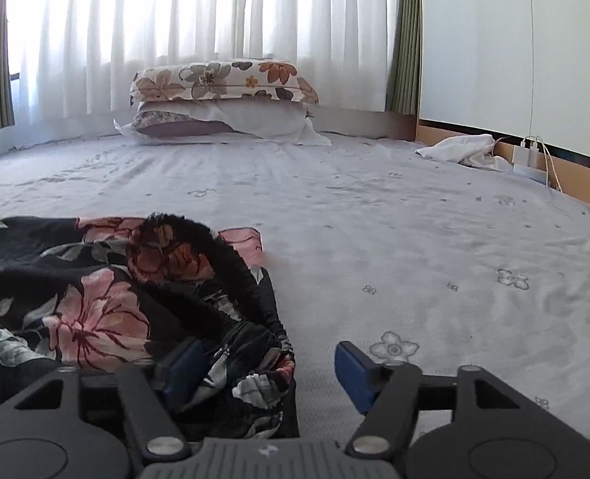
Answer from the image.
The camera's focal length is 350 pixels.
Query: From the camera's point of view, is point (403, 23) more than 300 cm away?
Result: No.
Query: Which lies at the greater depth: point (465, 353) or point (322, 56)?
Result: Point (322, 56).
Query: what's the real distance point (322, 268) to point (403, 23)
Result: Approx. 184.5 cm.
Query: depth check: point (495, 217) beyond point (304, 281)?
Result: Yes.
